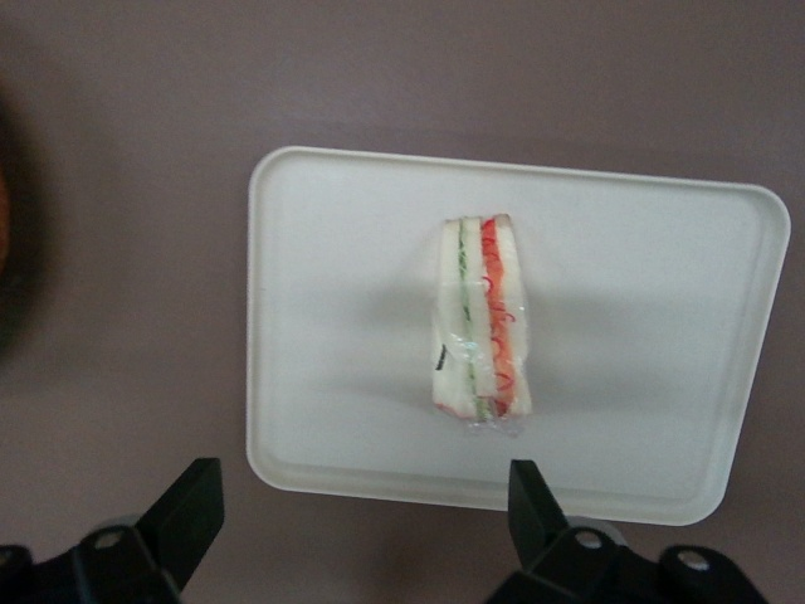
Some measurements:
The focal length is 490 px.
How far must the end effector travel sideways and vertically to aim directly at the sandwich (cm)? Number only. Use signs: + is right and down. (+6.5, -1.7)
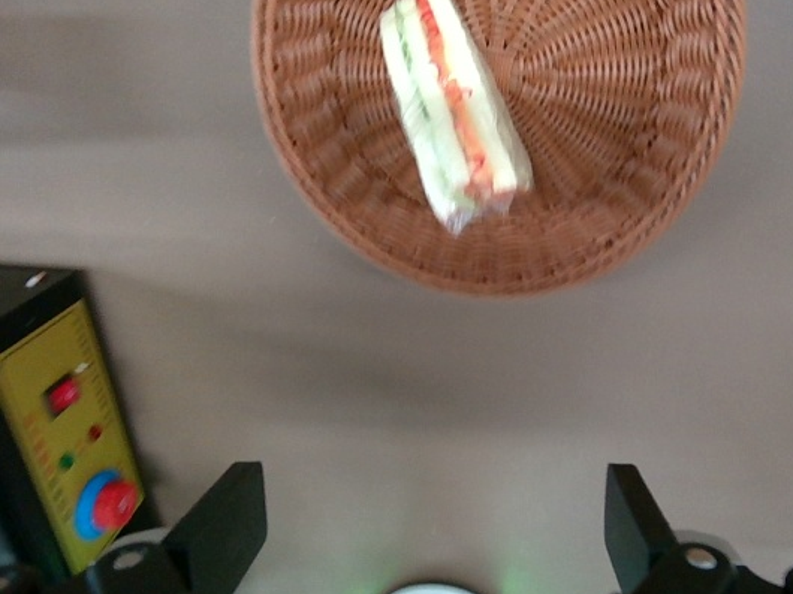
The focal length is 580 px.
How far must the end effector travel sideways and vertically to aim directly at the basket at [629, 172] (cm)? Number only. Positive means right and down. (+11.5, -9.0)
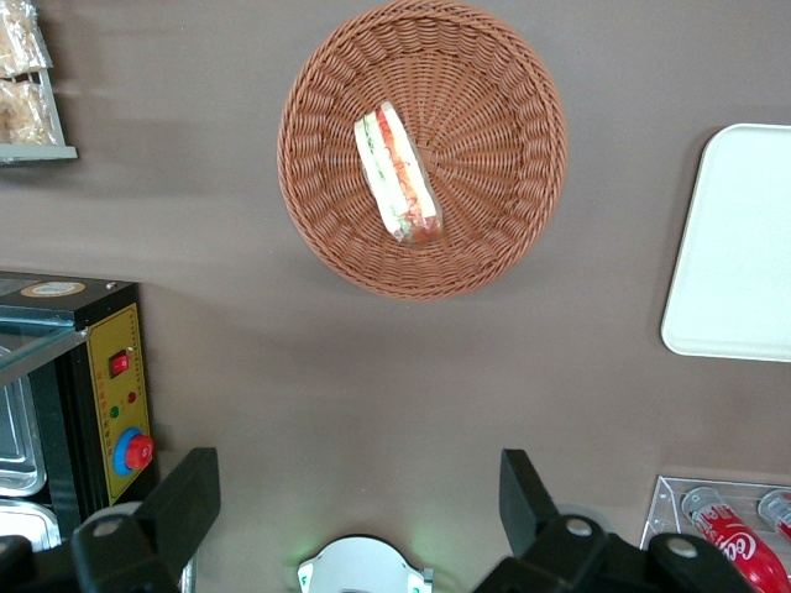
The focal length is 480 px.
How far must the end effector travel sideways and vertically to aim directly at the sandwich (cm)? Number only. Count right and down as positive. (+1.3, -12.4)
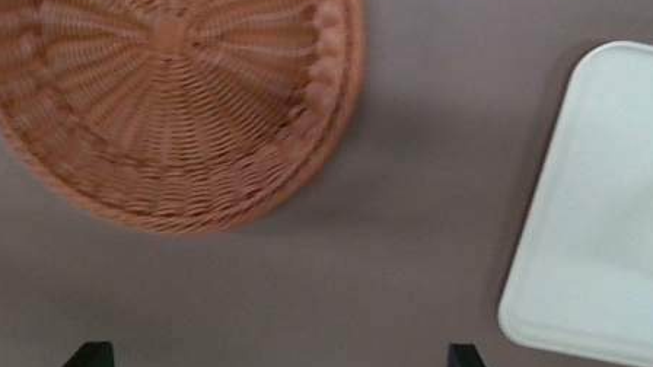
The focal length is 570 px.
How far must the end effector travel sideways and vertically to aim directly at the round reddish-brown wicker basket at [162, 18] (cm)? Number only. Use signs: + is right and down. (-11.2, -12.3)
